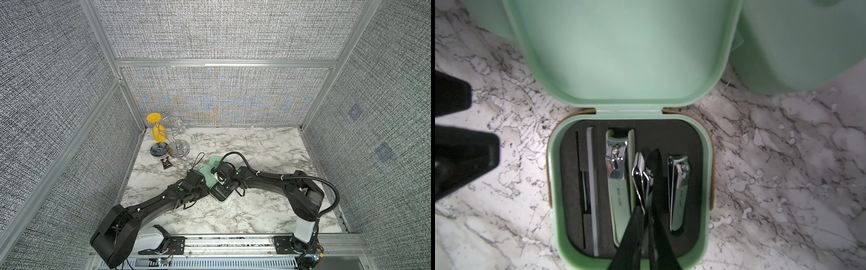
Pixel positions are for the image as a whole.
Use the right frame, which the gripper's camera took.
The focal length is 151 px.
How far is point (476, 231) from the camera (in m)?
0.127
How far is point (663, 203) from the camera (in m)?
0.104
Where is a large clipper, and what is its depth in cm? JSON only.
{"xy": [619, 182], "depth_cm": 10.2}
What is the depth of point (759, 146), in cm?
11.7
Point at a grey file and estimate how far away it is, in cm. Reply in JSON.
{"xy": [592, 186], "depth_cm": 10.7}
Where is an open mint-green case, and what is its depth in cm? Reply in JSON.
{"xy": [706, 186], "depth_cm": 10.2}
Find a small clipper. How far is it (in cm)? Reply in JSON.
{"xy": [677, 186], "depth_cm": 9.9}
